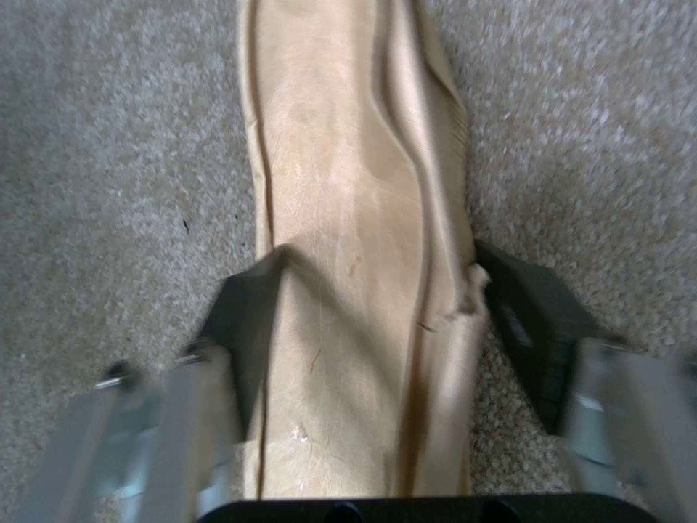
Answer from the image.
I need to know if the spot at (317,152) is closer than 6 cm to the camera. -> No
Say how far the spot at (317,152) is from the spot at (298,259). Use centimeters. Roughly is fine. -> 3 cm
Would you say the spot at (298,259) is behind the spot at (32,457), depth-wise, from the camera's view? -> No
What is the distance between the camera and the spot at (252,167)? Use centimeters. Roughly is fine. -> 15 cm
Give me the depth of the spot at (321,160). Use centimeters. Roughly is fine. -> 14 cm
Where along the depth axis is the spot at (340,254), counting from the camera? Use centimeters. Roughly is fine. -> 13 cm
